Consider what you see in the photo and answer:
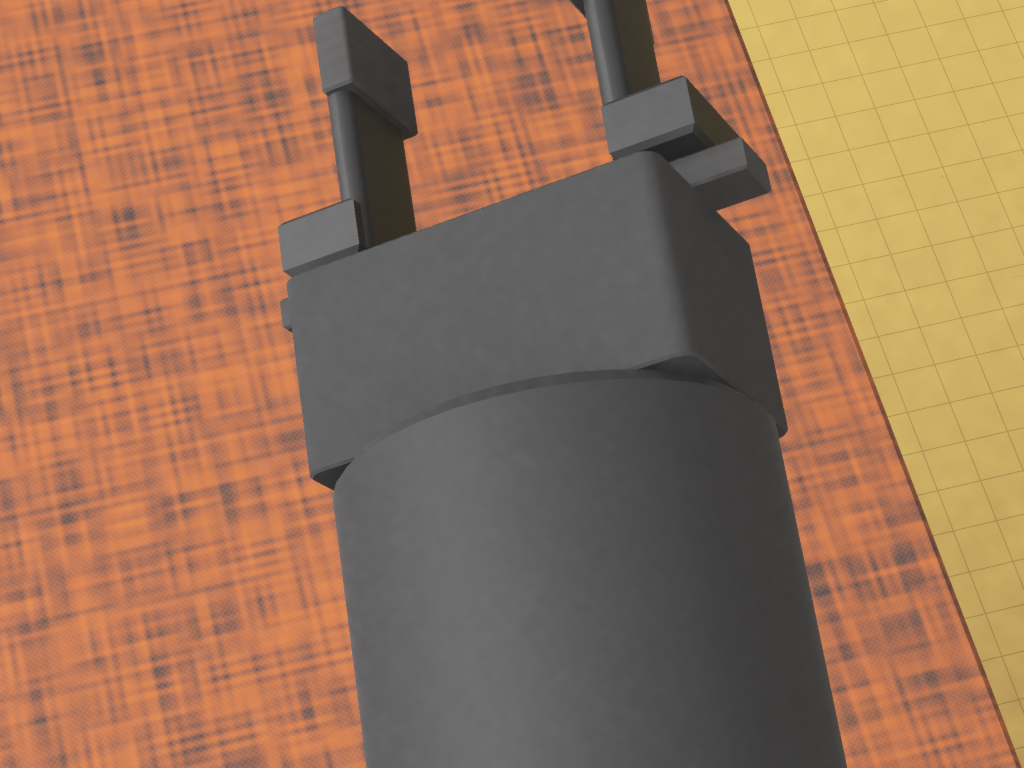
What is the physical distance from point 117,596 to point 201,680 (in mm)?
35

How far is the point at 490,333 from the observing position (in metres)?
0.37

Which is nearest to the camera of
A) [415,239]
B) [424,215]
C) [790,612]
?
[790,612]

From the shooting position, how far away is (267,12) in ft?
2.45

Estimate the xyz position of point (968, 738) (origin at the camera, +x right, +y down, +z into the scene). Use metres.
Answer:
(0.125, 0.097, 0.634)

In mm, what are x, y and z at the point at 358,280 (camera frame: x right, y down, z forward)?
(-25, -17, 384)

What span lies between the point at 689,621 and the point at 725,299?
64mm

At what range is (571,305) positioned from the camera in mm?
365

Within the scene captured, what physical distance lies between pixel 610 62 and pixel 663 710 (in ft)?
0.38

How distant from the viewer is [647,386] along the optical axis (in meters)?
0.35

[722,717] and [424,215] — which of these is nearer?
[722,717]

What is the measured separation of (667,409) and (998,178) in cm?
126.8

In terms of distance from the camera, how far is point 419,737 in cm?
34.3

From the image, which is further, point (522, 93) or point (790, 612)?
point (522, 93)

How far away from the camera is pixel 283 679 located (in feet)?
2.10

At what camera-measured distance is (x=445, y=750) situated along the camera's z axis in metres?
0.34

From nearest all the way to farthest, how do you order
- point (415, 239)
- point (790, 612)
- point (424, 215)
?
point (790, 612) < point (415, 239) < point (424, 215)

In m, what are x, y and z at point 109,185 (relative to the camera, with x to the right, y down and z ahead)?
(-0.124, -0.061, 0.715)

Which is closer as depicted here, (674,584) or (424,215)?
(674,584)

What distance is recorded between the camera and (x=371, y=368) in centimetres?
37.8

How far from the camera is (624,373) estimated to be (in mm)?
355

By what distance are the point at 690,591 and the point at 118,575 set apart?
34.2 cm

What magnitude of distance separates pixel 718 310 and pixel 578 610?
6.3 cm
